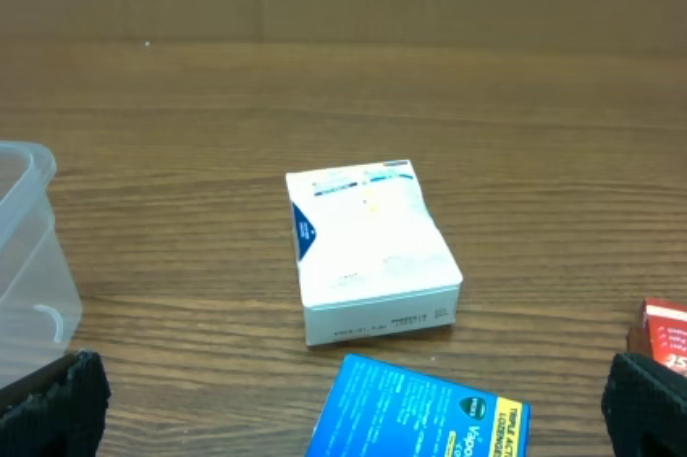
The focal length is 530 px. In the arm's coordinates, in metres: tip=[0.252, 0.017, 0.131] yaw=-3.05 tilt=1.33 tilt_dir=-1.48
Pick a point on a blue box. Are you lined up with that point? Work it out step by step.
Blue box: pixel (414, 428)
Going straight down, the gripper lands: below the image
Error right in the image: about 0.029 m
Error up in the image: about 0.052 m
Image right, in the arm's axes = (cos(yaw), sin(yaw)) = (cos(-3.05), sin(-3.05)) = (-0.996, -0.091)
Image up, in the arm's axes = (-sin(yaw), cos(yaw)) = (0.091, -0.996)
Move = error right * image right + error up * image up = 0.029 * (-0.996, -0.091) + 0.052 * (0.091, -0.996) = (-0.024, -0.054) m
New position = tip + move = (0.252, 0.017) + (-0.024, -0.054) = (0.228, -0.037) m
Distance to move = sqrt((-0.024)^2 + (-0.054)^2) = 0.059 m
Lined up (within 0.02 m)? 0.059 >= 0.02, so no
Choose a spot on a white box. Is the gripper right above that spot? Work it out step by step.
White box: pixel (379, 273)
Going straight down, the gripper lands: below the image
Error right in the image: about 0.017 m
Error up in the image: about 0.126 m
Image right, in the arm's axes = (cos(yaw), sin(yaw)) = (cos(-3.05), sin(-3.05)) = (-0.996, -0.091)
Image up, in the arm's axes = (-sin(yaw), cos(yaw)) = (0.091, -0.996)
Move = error right * image right + error up * image up = 0.017 * (-0.996, -0.091) + 0.126 * (0.091, -0.996) = (-0.005, -0.127) m
New position = tip + move = (0.252, 0.017) + (-0.005, -0.127) = (0.247, -0.110) m
Distance to move = sqrt((-0.005)^2 + (-0.127)^2) = 0.127 m
Lined up (within 0.02 m)? 0.127 >= 0.02, so no
